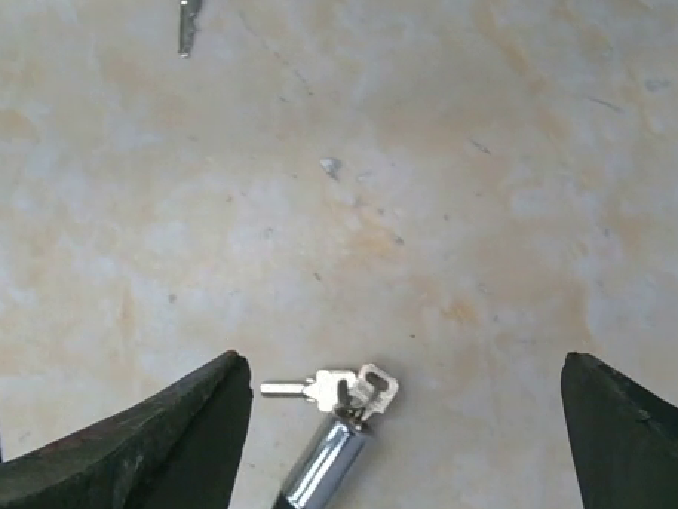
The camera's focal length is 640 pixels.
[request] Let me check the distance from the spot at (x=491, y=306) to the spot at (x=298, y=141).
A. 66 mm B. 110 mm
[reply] B. 110 mm
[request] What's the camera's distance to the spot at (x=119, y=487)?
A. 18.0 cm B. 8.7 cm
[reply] B. 8.7 cm
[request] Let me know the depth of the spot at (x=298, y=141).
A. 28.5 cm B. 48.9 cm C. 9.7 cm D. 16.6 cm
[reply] A. 28.5 cm
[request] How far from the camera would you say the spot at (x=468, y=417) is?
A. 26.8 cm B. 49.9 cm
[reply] A. 26.8 cm
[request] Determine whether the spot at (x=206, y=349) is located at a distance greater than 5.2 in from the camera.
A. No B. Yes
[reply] B. Yes
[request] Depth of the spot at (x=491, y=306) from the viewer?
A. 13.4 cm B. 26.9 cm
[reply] B. 26.9 cm
